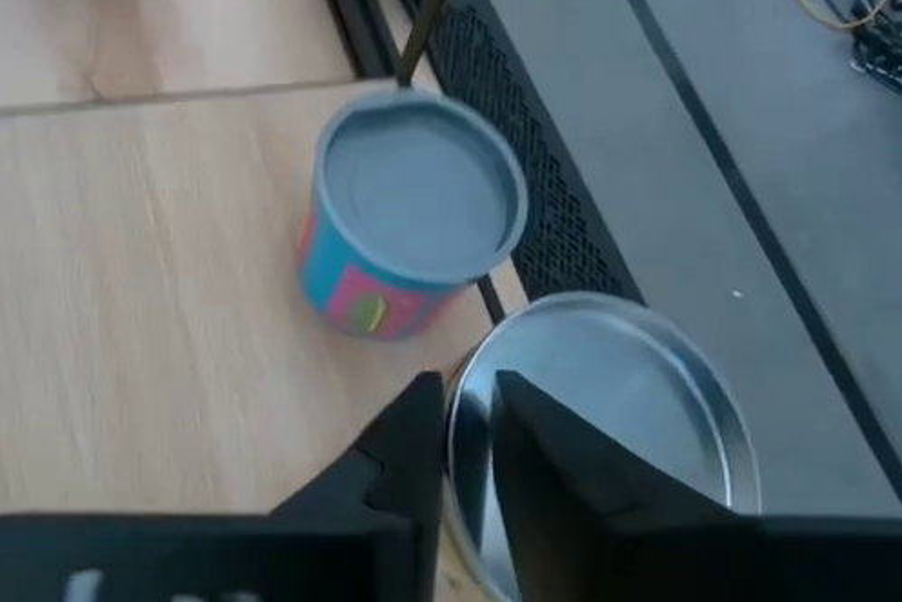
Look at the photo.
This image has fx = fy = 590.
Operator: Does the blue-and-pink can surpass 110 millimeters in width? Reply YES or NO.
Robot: NO
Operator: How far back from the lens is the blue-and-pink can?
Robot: 157 millimeters
